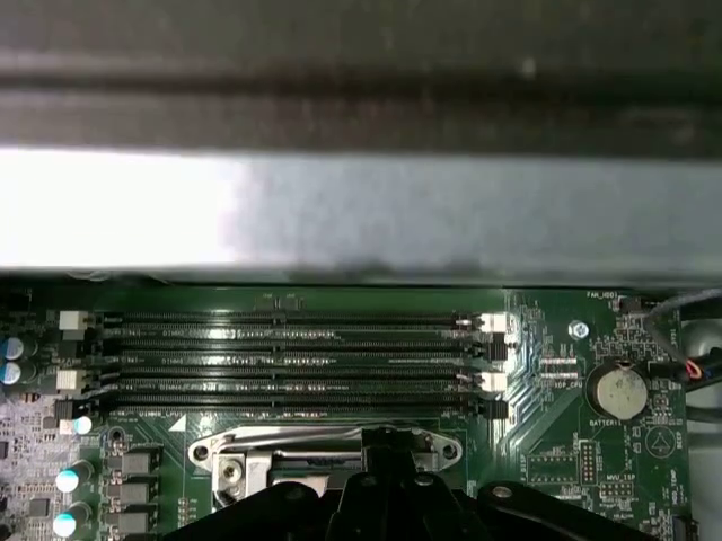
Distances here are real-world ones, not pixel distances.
Q1. Measure the spot at pixel x=533, y=317 to the spot at pixel x=307, y=292, straight line.
A1. 9.0 centimeters

Q2. Which is closest to the camera between the spot at pixel x=621, y=349 and the spot at pixel x=239, y=507?
A2. The spot at pixel x=239, y=507

Q3. Taking 9 centimeters as the threshold, is the spot at pixel x=654, y=487 beyond it from the camera? Reply YES or NO.
A3. YES

Q4. how far between the spot at pixel x=475, y=375 and the spot at pixel x=239, y=507
A4. 9.5 centimeters

Q5. From where this photo was taken, how far away is the spot at pixel x=615, y=333?
A5. 17.8 centimeters

Q6. What's the depth to the spot at pixel x=307, y=292?
A6. 17.2 centimeters

Q7. Let me know the depth of the spot at pixel x=533, y=317.
A7. 17.7 centimeters

Q8. What's the as-the-crow-flies distance from the spot at pixel x=621, y=349 to the spot at pixel x=654, y=487?
A8. 5.5 centimeters

